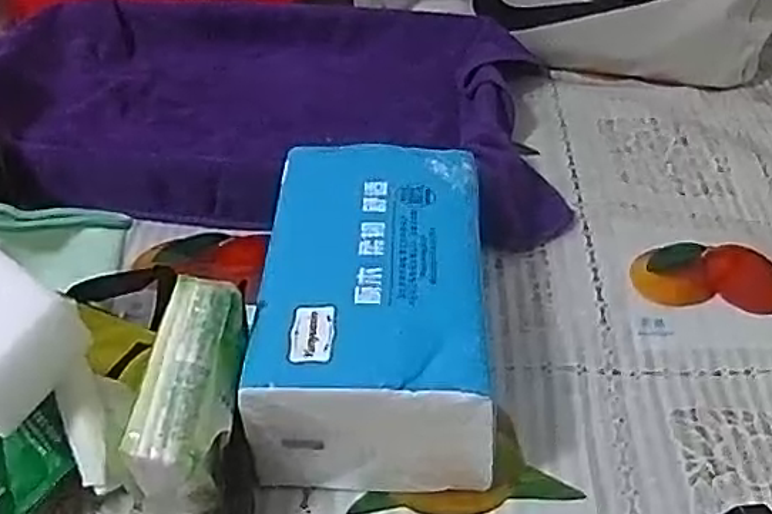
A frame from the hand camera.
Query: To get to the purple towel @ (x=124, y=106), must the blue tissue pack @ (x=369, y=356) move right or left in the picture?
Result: left
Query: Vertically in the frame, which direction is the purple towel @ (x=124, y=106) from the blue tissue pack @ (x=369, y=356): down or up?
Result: up
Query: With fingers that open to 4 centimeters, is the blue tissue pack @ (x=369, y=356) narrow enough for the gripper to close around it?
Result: no
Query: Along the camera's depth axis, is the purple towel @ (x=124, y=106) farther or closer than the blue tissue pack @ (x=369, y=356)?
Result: farther
